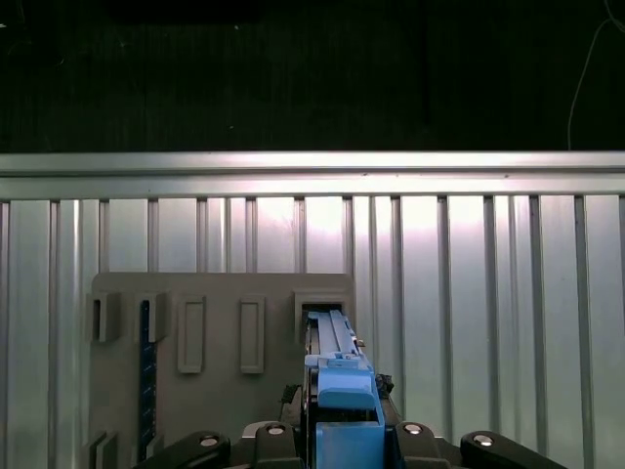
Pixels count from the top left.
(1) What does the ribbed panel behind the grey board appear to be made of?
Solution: Metal
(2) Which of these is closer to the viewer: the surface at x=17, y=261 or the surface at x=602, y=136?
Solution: The surface at x=17, y=261.
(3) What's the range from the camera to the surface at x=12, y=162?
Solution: 0.306 meters.
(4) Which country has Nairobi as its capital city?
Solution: Kenya
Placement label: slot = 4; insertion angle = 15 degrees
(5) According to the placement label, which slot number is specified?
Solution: 4
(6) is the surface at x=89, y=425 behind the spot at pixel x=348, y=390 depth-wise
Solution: Yes.
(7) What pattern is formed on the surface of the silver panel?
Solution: Vertical ridges and grooves
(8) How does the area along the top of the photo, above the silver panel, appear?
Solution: Dark, almost black
